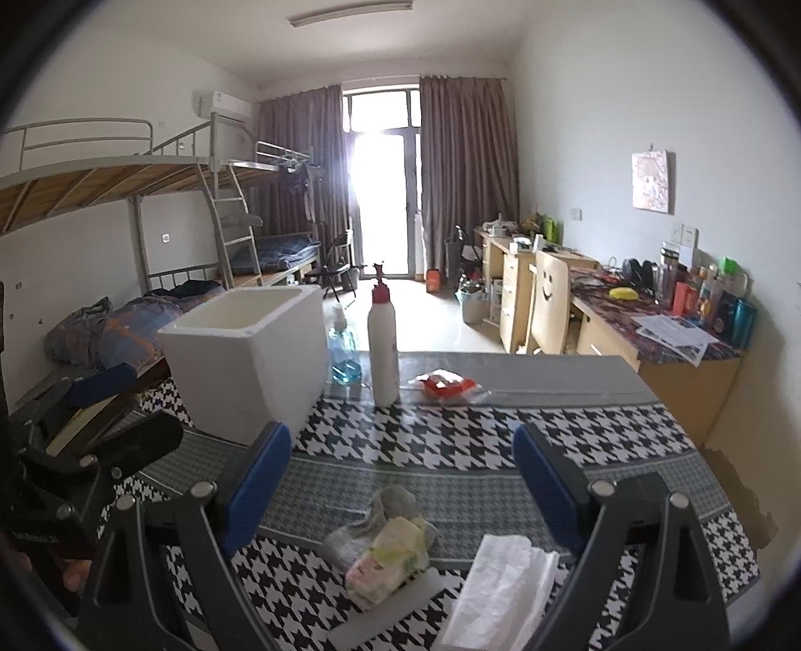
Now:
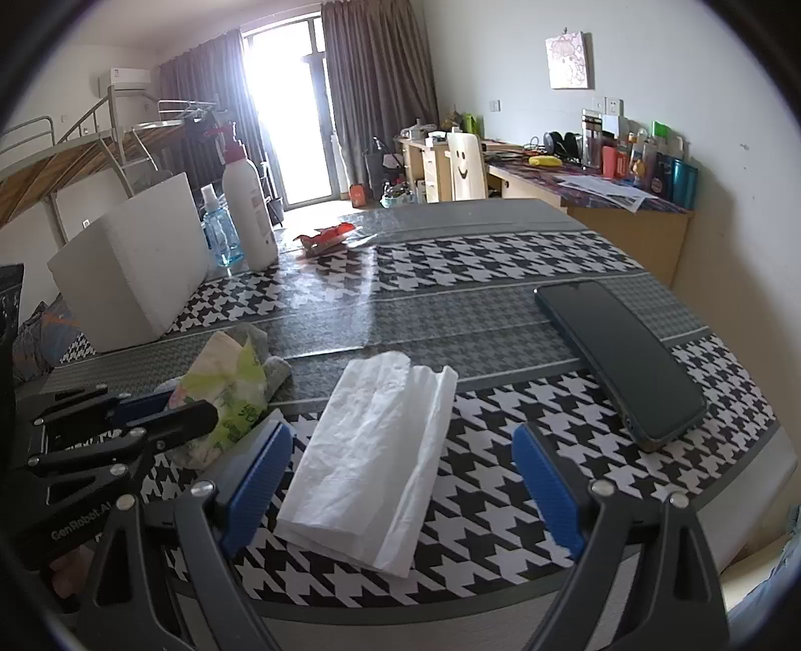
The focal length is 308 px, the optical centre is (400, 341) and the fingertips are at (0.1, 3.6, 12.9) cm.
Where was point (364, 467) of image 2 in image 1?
[503, 615]
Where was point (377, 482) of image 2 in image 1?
[509, 623]
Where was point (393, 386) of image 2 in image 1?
[522, 564]
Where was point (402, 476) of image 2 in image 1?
[522, 619]
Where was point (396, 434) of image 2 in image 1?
[521, 594]
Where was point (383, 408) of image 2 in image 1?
[515, 578]
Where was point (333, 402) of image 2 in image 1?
[476, 567]
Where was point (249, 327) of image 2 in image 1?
[401, 490]
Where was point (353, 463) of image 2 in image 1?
[495, 612]
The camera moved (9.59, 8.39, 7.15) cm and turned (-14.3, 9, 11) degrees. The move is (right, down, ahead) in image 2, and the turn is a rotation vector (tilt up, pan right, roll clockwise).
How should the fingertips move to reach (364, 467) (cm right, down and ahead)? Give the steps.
Same point in image 1: (503, 615)
Lens distortion: too large to triangulate
Depth by eye ~ 12.9 cm
Right of the camera ~ -1.6 cm
Down from the camera ~ 5.7 cm
From the fingertips = (right, down, depth) - fingertips = (-1.6, 5.7, 12.9) - (0.1, 3.6, 12.9) = (-1.7, 2.1, 0.0) cm
Between the fingers? no
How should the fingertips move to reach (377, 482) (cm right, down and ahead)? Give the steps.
Same point in image 1: (509, 623)
Lens distortion: too large to triangulate
Depth by eye ~ 12.5 cm
Right of the camera ~ -1.0 cm
Down from the camera ~ 6.3 cm
From the fingertips = (right, down, depth) - fingertips = (-1.0, 6.3, 12.5) - (0.1, 3.6, 12.9) = (-1.1, 2.7, -0.4) cm
Between the fingers? no
